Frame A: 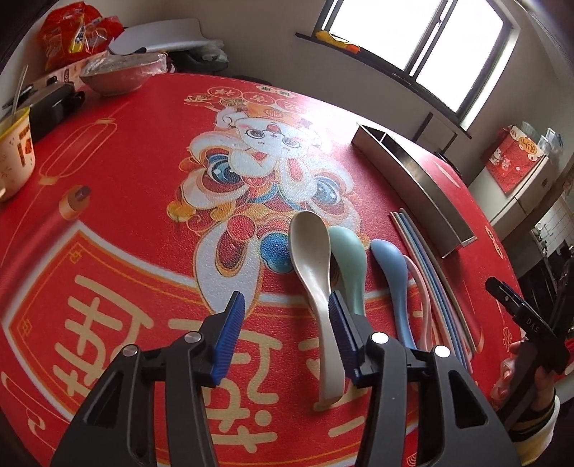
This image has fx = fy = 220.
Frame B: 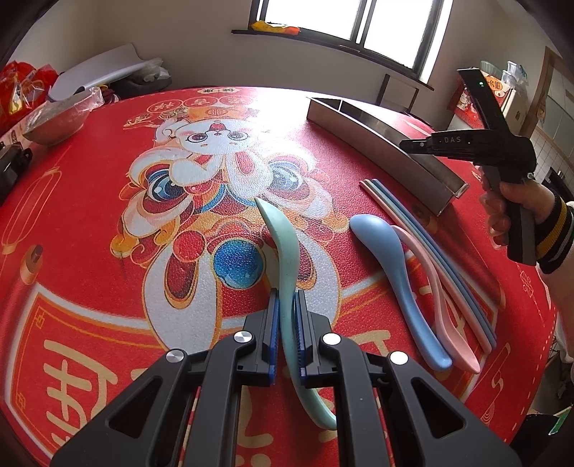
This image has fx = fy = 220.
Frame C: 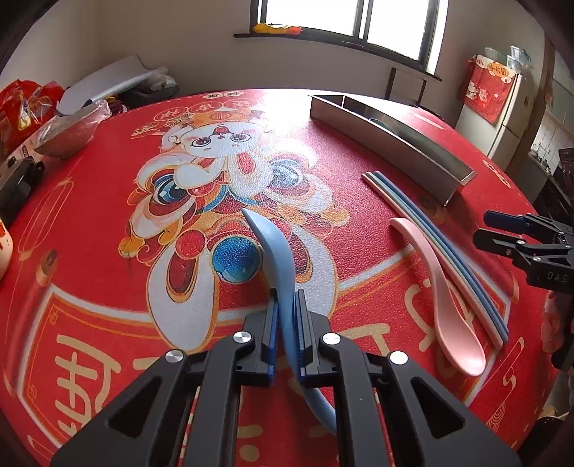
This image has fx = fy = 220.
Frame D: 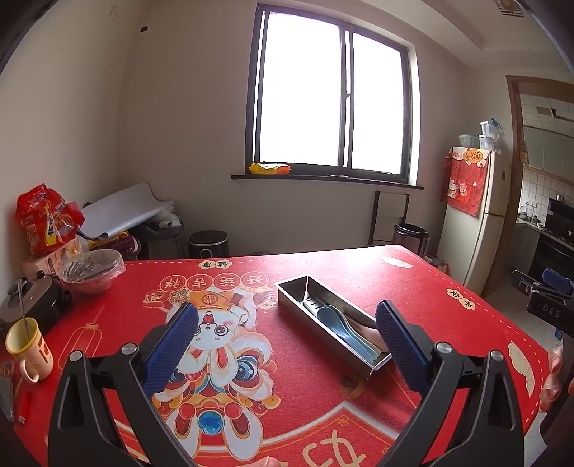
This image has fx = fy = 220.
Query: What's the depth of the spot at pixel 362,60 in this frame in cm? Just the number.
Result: 128.6
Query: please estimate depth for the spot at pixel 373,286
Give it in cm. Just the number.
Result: 54.5
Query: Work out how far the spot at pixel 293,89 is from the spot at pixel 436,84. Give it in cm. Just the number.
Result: 143.5
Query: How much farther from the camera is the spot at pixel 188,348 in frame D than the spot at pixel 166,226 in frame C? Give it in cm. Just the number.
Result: 16.4
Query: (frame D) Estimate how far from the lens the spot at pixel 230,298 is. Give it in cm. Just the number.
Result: 48.0
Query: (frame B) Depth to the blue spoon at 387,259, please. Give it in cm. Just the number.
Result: 15.1
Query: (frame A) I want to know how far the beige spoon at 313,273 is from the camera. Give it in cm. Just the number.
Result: 16.1
